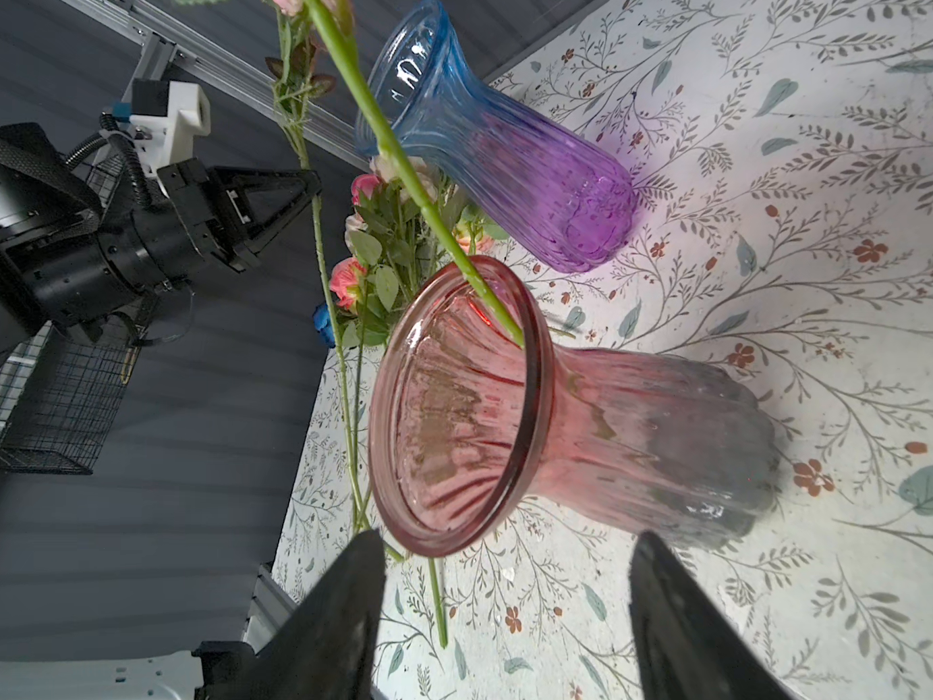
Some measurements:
State whether the vase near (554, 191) appears to the left or right of the gripper in the photo.
a) left
b) right
b
do the fingertips undershoot the vase when the gripper goes 200 mm forward?
a) Yes
b) No
a
